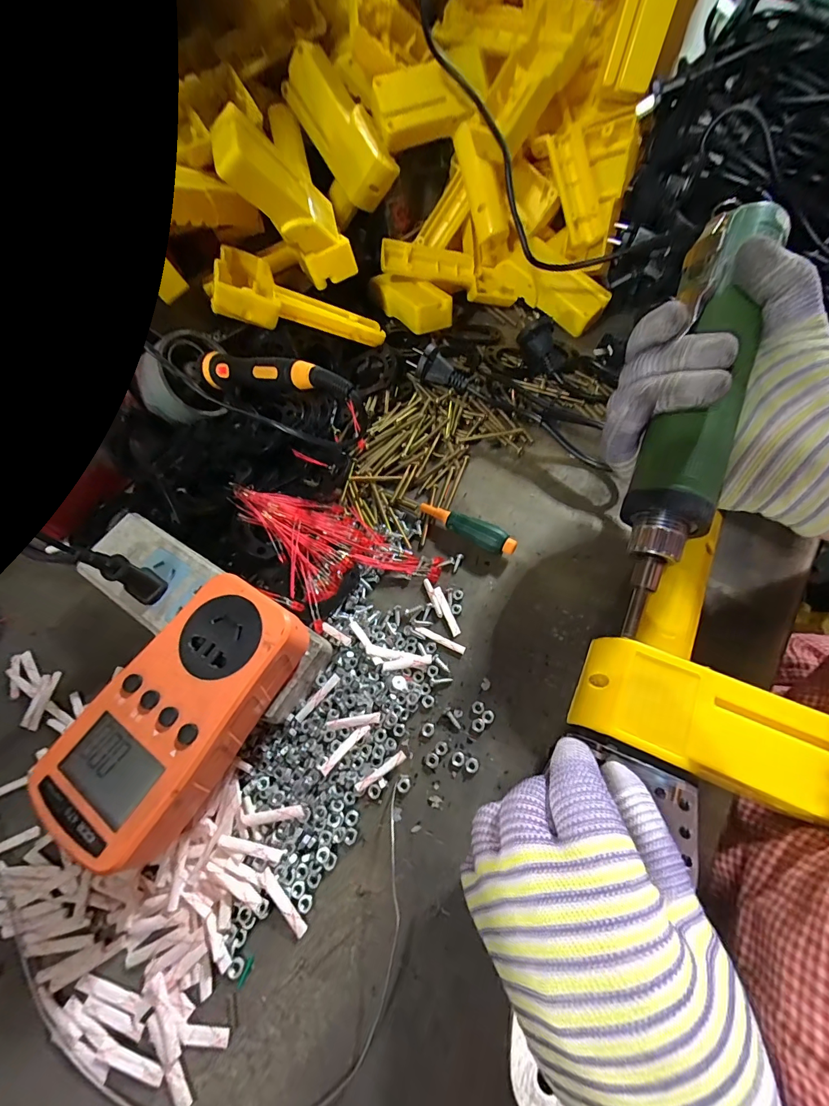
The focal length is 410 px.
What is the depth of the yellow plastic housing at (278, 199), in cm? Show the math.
Opposite edges: (238, 109), (317, 289)
Physical size ≈ 16.1 cm
Size in the image = √((317 − 238)² + (289 − 109)²) = 197 px
Distance from the camera = focal length × physical size / size in the image = 410 × 16.1 / 197 = 33.5 cm
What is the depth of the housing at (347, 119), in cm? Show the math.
Opposite edges: (293, 52), (383, 198)
Physical size ≈ 15.6 cm
Size in the image = √((383 − 293)² + (198 − 52)²) = 172 px
Distance from the camera = focal length × physical size / size in the image = 410 × 15.6 / 172 = 37.2 cm
